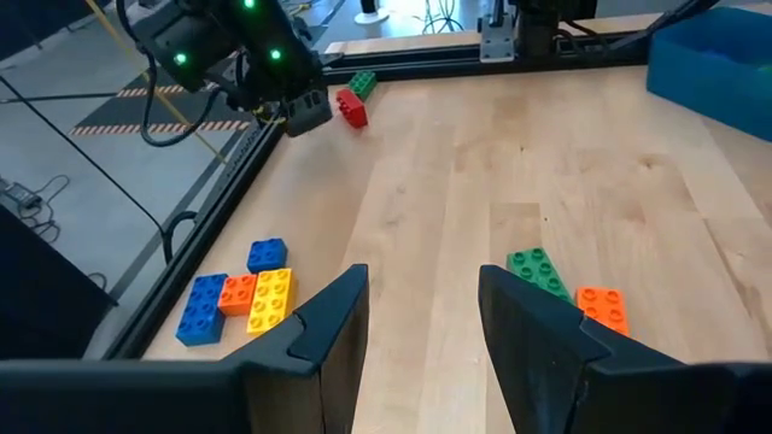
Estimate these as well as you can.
If you trim the photo inward from its right edge, which gets cut off first, the orange block at [598, 300] or the yellow block at [272, 301]? -> The orange block
Which answer, left or right, is the true side of the gripper where the orange block at [598, 300] sits in the camera view? -> Right
To widen the gap between the yellow block at [272, 301] and the green block at [528, 263], which way in the picture should the yellow block at [272, 301] be slid, left or right? -> Left
